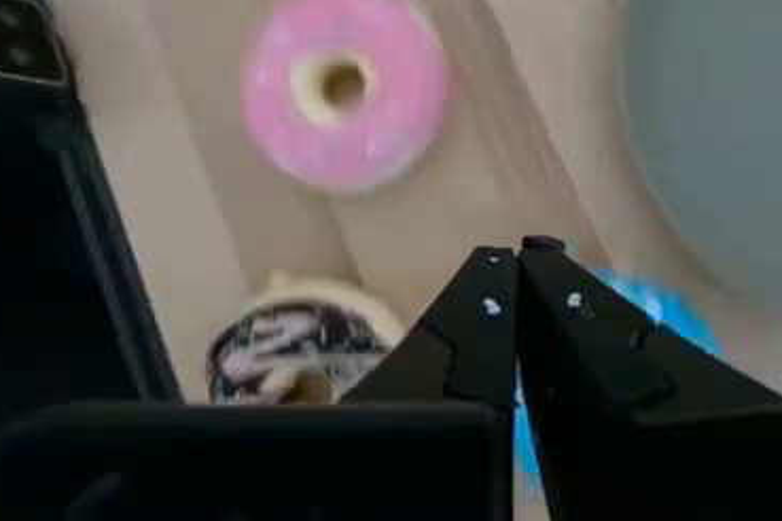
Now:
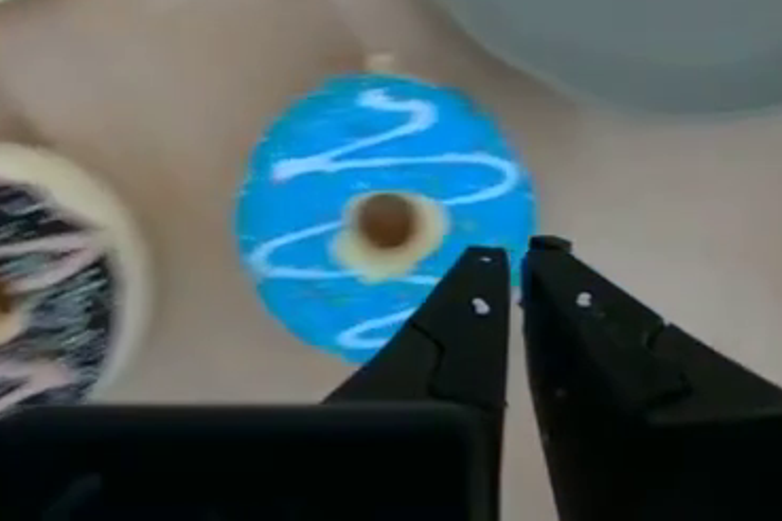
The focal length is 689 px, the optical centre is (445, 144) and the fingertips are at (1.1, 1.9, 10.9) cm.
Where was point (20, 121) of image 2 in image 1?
[351, 271]
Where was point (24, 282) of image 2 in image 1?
[339, 381]
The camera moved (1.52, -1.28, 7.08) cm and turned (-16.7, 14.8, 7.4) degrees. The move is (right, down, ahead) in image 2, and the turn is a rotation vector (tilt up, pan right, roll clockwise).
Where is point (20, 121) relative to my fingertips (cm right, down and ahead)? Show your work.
Same point in image 1: (351, 271)
Lens distortion: small
With the camera's turn undone = (351, 271) rotated by (16.7, -14.8, -7.4) degrees = (166, 93)
Disparity in x = 166 − 20 = 146 px
Pixels from centre = 166 − 445 = -279 px
Depth = (focal length × move right − pixels from centre × move ahead) / disparity = (689 × 1.52 − (-279) × 7.08) / 146 = (1047.28 − (-1975.32)) / 146 = 3022.6 / 146 = 20.7 cm
Right of the camera ≈ -12.9 cm
Down from the camera ≈ -0.7 cm
Offset = (right, down, depth) − fingertips = (-12.9, -0.7, 20.7) − (1.1, 1.9, 10.9) = (-14.0, -2.6, 9.8) cm
Between the fingers? no
